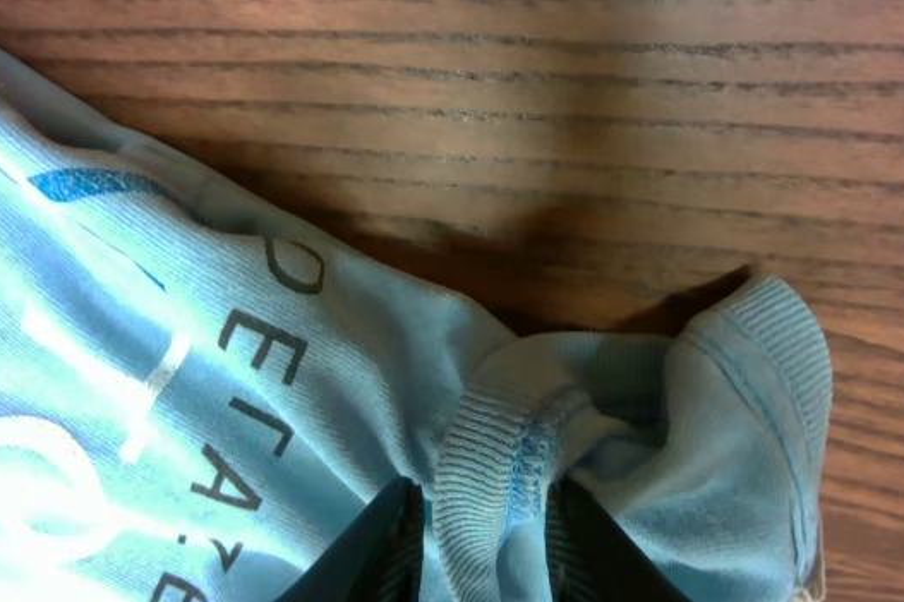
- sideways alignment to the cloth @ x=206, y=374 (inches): left by 2
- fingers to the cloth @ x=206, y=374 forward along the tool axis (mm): 28
